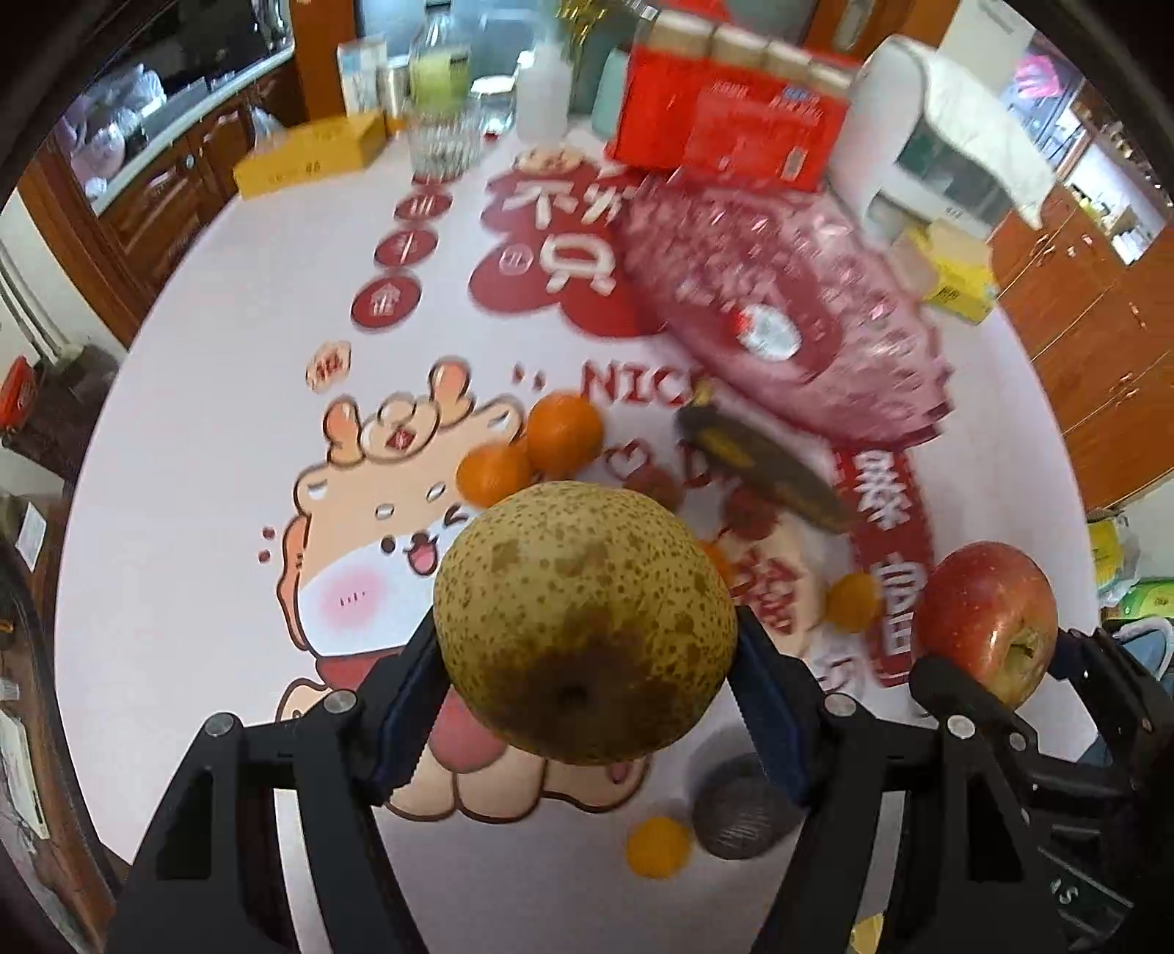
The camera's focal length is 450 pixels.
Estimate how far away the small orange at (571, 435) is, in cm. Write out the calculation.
Actual span ~ 3.9 cm
Opposite edges: (527, 435), (603, 435)
Apparent span = 603 - 527 = 76 px
Distance = focal length * actual span / apparent span = 450 * 3.9 / 76 = 23.1 cm
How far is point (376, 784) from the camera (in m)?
0.061
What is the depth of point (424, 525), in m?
0.237
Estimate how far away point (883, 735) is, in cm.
6.2
